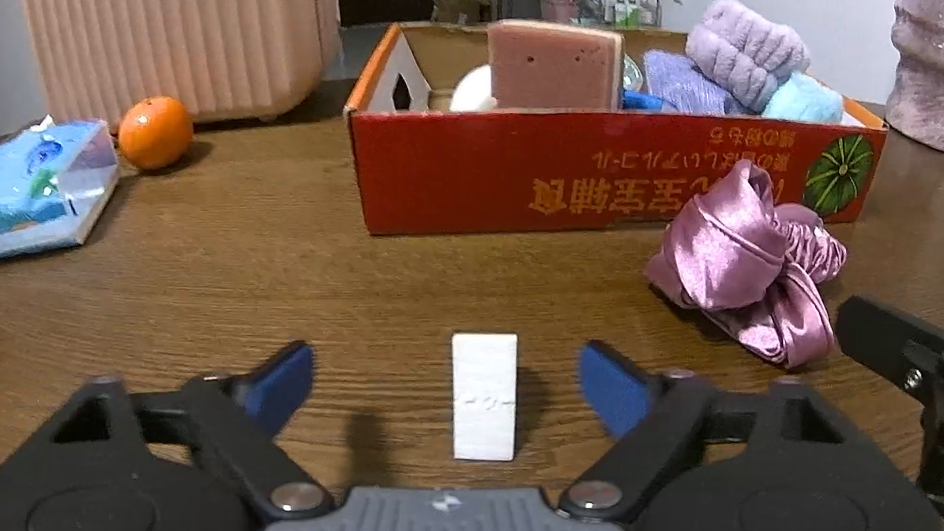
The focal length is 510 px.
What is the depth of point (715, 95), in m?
0.277
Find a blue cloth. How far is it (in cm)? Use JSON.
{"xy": [801, 98], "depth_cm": 24.0}
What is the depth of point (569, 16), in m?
2.260
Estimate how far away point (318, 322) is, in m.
0.218
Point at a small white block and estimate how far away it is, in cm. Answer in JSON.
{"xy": [484, 404], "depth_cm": 15.8}
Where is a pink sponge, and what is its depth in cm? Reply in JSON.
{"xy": [554, 65], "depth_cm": 25.3}
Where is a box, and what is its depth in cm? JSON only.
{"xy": [519, 175], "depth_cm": 24.7}
